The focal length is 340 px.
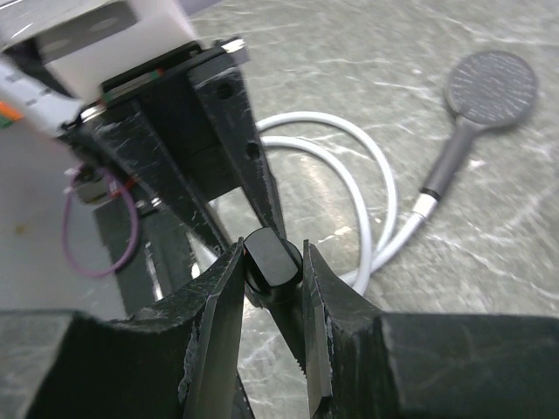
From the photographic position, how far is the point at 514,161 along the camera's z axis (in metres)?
0.478

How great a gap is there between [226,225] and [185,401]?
0.444 m

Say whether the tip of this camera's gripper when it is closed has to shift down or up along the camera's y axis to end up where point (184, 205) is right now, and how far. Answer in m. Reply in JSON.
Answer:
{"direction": "up", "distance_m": 0.019}

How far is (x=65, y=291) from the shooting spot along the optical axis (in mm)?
503

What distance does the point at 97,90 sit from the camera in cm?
15.1

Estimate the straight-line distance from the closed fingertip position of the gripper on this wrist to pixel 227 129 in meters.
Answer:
0.061

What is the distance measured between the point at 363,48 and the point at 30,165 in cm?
60.7

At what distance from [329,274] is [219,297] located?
0.035 meters

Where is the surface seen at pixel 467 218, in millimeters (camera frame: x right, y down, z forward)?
(246, 15, 462)

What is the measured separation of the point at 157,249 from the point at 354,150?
327 millimetres

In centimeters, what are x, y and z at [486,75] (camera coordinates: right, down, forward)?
(29.1, -19.1, 49.1)

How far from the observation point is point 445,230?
1.511ft

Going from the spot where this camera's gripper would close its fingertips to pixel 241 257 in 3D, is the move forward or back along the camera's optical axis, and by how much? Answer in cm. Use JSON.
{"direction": "back", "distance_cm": 2.1}

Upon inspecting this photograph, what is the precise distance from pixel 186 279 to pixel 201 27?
0.469 metres

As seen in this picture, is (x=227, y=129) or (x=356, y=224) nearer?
(x=227, y=129)

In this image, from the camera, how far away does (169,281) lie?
0.487 metres

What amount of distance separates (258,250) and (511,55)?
1.782ft

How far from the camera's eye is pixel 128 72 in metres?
0.150

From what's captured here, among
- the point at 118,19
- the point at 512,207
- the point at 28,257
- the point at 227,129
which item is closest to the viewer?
the point at 118,19

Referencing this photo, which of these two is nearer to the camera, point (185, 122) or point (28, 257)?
point (185, 122)

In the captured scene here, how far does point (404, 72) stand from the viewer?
0.549 m

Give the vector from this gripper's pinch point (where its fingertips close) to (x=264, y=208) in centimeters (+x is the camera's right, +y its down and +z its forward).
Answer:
(-0.6, -1.8, 3.1)

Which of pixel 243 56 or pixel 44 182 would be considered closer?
pixel 243 56

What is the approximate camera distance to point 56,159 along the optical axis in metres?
0.584

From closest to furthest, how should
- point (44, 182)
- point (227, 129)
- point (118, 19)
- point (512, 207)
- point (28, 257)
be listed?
1. point (118, 19)
2. point (227, 129)
3. point (512, 207)
4. point (28, 257)
5. point (44, 182)

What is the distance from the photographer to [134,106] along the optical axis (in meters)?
0.147

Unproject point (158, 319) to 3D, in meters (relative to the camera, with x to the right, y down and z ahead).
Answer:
(-0.025, 0.022, 0.067)
